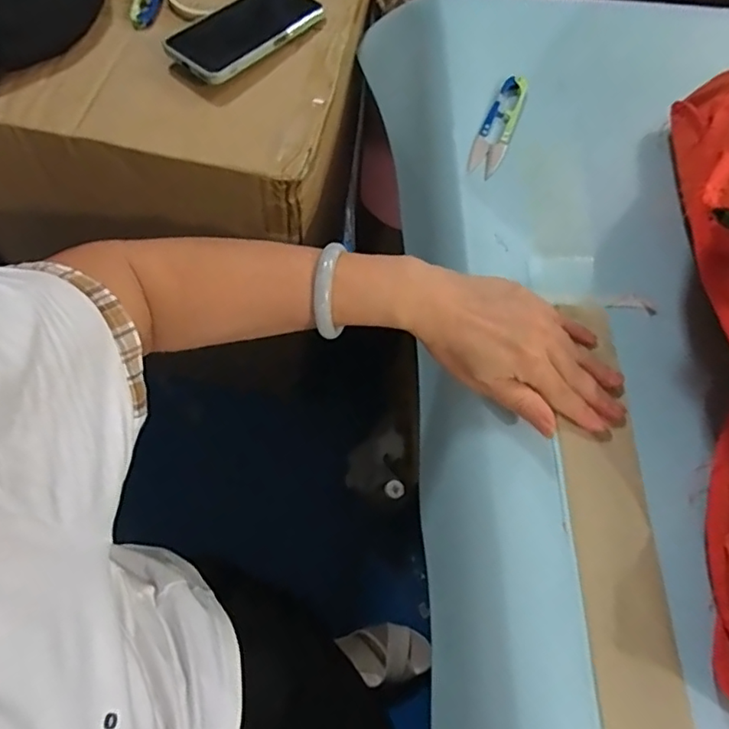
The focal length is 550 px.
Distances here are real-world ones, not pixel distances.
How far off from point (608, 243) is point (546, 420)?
0.621 feet

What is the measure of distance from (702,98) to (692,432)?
296 mm

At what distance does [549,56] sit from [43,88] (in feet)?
1.567

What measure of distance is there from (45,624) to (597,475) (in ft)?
1.105

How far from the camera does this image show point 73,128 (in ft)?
1.589

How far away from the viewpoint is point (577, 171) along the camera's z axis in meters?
0.485

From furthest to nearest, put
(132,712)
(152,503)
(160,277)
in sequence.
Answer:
1. (152,503)
2. (160,277)
3. (132,712)

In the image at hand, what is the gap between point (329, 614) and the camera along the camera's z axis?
973 mm

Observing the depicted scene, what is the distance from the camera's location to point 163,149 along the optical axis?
1.626 ft

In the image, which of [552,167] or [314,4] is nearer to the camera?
[552,167]

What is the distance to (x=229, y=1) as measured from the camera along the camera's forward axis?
1.855ft

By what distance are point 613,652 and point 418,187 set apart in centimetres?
39.1

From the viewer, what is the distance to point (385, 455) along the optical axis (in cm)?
92.0

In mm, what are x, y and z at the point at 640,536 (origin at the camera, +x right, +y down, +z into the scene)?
(184, 114, 375)

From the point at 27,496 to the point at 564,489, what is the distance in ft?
1.042

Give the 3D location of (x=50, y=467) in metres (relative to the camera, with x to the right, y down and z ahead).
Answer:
(-0.134, 0.044, 0.233)

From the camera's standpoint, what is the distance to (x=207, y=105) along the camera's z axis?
519 millimetres

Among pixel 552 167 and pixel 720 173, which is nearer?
pixel 720 173

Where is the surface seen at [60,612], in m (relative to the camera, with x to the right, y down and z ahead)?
(-0.121, 0.099, 0.221)

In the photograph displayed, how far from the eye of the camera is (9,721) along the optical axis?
18.9 centimetres

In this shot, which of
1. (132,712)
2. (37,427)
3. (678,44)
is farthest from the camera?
(678,44)

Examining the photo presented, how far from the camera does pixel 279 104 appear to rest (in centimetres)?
52.3

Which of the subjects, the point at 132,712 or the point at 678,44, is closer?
the point at 132,712
